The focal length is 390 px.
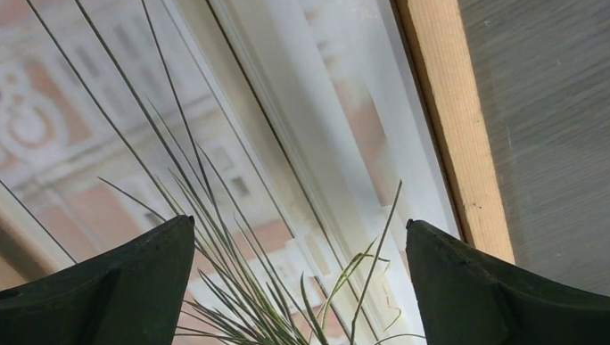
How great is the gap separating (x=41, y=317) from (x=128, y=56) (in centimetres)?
10.0

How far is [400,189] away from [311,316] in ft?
0.272

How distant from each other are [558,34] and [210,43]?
0.127 m

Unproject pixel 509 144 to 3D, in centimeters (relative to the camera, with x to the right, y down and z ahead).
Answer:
(8.6, -1.2, 16.1)

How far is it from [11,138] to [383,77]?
14.5 cm

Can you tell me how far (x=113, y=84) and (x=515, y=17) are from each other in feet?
0.483

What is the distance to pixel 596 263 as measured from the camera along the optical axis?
0.193 m

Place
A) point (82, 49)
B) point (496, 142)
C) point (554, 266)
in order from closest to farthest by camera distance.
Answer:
point (82, 49)
point (496, 142)
point (554, 266)

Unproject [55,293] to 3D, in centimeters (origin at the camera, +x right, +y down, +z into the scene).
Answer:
(-4.9, 2.4, 7.4)

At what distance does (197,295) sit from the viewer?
188 millimetres

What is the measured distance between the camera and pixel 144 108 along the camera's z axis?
0.474 feet

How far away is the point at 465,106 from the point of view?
0.147 meters

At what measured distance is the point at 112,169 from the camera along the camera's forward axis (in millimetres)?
156

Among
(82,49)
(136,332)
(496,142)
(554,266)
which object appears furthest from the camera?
(554,266)

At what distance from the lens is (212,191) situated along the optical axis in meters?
0.161

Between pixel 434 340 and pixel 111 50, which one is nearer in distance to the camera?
pixel 434 340

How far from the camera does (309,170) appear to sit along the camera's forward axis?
15.8cm

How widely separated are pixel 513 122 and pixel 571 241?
76 mm

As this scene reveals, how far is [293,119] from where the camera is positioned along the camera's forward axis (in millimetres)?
148

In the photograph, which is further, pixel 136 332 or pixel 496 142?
pixel 496 142

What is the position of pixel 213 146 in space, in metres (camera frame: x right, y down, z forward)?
(-0.036, -0.010, 0.152)

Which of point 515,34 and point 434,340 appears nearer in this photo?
point 434,340

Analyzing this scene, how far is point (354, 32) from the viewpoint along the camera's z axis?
135mm
